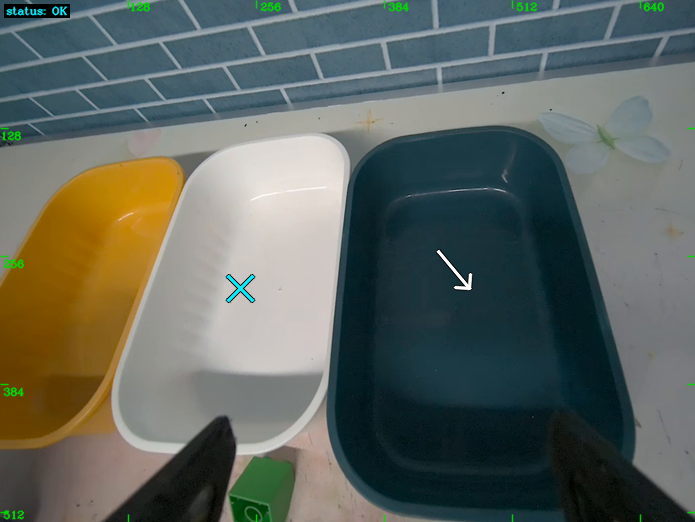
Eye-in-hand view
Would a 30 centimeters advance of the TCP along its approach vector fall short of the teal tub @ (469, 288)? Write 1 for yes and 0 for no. 0
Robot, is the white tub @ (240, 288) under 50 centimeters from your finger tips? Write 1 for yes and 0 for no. 1
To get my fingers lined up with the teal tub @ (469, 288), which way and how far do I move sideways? 7.2 centimeters to the right.
